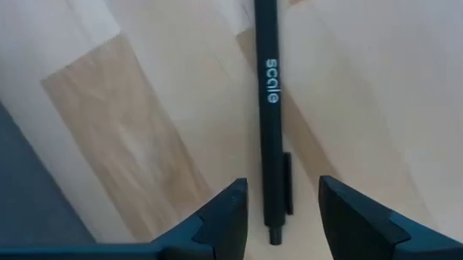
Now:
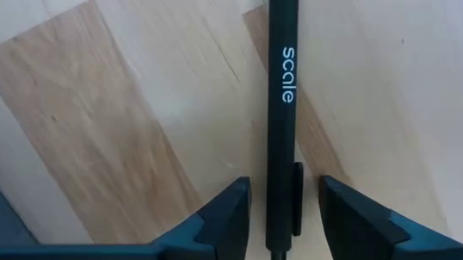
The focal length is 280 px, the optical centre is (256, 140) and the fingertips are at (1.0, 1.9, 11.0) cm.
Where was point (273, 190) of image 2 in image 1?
[267, 175]
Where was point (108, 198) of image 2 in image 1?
[137, 189]
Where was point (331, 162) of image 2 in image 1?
[314, 152]
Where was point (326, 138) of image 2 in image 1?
[309, 132]
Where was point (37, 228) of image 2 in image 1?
[84, 216]
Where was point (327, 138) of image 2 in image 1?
[309, 132]
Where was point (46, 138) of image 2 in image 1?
[90, 142]
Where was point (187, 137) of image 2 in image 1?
[197, 136]
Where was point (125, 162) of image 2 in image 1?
[149, 159]
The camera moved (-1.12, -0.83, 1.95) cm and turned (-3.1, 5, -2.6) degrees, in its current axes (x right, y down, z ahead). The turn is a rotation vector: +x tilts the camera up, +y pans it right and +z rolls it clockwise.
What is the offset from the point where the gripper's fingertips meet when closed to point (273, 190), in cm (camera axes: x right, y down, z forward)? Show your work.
In image 1: (267, 175)
Lens distortion: small
Without the rotation = (267, 175) rotated by (3.1, -5, 2.6) degrees = (241, 160)
Shift in x = 241 - 273 = -32 px
Pixels from centre = 241 - 256 = -15 px
Depth = (focal length * move right - pixels from centre * move ahead) / shift = (280 * (-1.12) - (-15) * 1.95) / (-32) = (-313.6 - (-29.25)) / (-32) = -284.35 / (-32) = 8.9 cm
Right of the camera = (x - centre x) * depth / focal length = (273 - 256) * 8.9 / 280 = 0.5 cm
Down from the camera = (y - centre y) * depth / focal length = (190 - 140) * 8.9 / 280 = 1.6 cm
From the fingertips = (right, down, depth) - fingertips = (0.5, 1.6, 8.9) - (1.0, 1.9, 11.0) = (-0.5, -0.3, -2.1) cm
Between the fingers? maybe
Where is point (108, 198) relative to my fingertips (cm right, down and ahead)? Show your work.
In image 1: (137, 189)
Lens distortion: small
Without the rotation = (137, 189) rotated by (3.1, -5, 2.6) degrees = (106, 169)
Shift in y = 169 - 198 = -29 px
Pixels from centre = 169 - 140 = 29 px
Depth = (focal length * move down - pixels from centre * move ahead) / shift = (280 * (-0.83) - 29 * 1.95) / (-29) = (-232.4 - 56.55) / (-29) = -288.95 / (-29) = 10.0 cm
Right of the camera = (x - centre x) * depth / focal length = (108 - 256) * 10.0 / 280 = -5.3 cm
Down from the camera = (y - centre y) * depth / focal length = (198 - 140) * 10.0 / 280 = 2.1 cm
From the fingertips = (right, down, depth) - fingertips = (-5.3, 2.1, 10.0) - (1.0, 1.9, 11.0) = (-6.3, 0.2, -1.0) cm
Between the fingers? no
